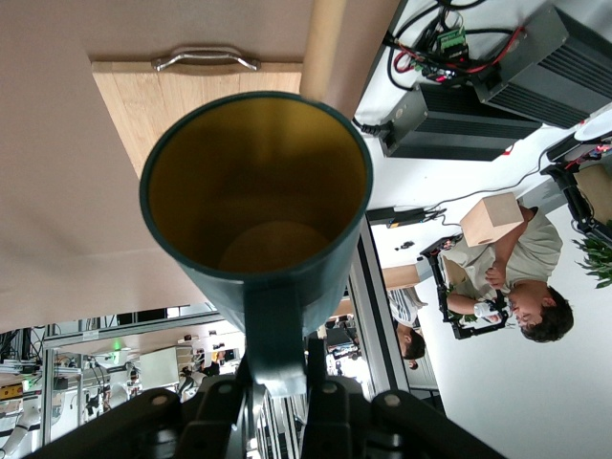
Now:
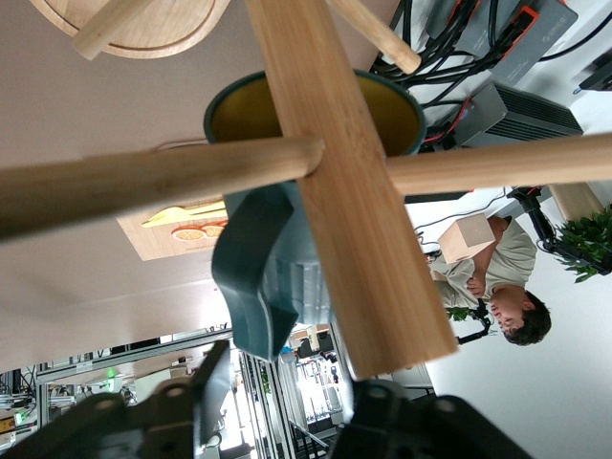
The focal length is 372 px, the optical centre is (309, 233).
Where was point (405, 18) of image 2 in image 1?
out of view
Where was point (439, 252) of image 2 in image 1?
[460, 237]
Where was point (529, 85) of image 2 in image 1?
[592, 15]
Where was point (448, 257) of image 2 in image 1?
[470, 240]
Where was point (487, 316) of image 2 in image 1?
[505, 309]
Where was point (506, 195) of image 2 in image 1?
[540, 171]
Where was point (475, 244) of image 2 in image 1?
[502, 224]
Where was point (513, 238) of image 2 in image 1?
[538, 229]
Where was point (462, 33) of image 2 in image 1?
out of view
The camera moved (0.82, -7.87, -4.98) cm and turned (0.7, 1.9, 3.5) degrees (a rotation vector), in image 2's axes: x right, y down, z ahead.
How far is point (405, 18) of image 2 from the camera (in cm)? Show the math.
Match in image 1: out of view, so can't triangulate
Depth: about 36.0 cm
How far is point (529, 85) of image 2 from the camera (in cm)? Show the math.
Match in image 1: (592, 15)
Lens distortion: small
Without the rotation = (592, 15) rotated by (-0.7, -1.9, -3.5) degrees = (558, 10)
Disparity in y = 10 - 85 = -75 px
Pixels from centre = 10 - 233 = -223 px
Depth = (focal length * move down - pixels from centre * move ahead) / disparity = (372 * (-7.87) - (-223) * (-4.98)) / (-75) = (-2927.64 - 1110.54) / (-75) = -4038.18 / (-75) = 53.8 cm
